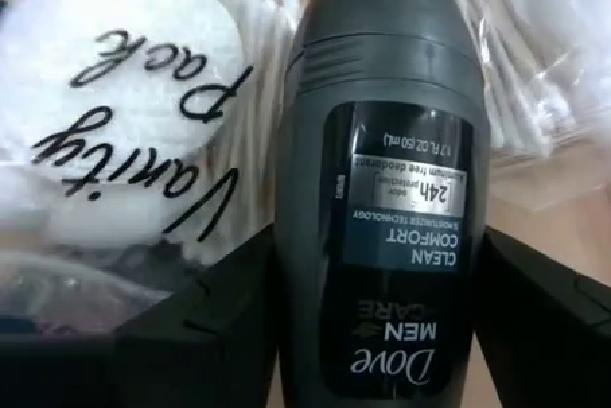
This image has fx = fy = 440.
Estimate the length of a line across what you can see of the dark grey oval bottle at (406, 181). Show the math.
Real size ≈ 4.1 cm
Edge pixels: (277, 181), (486, 181)
Size in the image = 486 - 277 = 209 px
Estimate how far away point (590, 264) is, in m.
0.125
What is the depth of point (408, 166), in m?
0.078
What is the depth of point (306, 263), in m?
0.079
